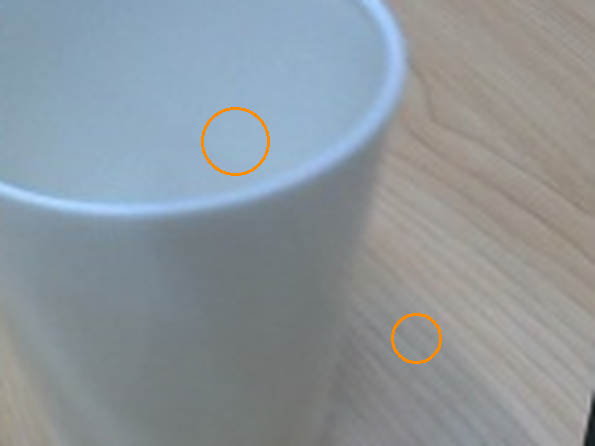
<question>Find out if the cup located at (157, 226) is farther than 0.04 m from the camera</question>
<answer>yes</answer>
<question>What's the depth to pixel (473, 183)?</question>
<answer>~0.256 m</answer>
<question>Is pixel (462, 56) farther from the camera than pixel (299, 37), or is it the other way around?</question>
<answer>pixel (462, 56)</answer>
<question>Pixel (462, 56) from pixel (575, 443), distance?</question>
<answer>~0.160 m</answer>
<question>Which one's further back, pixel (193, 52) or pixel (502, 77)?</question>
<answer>pixel (502, 77)</answer>
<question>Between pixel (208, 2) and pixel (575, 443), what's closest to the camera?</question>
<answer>pixel (208, 2)</answer>
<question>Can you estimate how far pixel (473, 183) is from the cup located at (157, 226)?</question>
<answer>~0.175 m</answer>
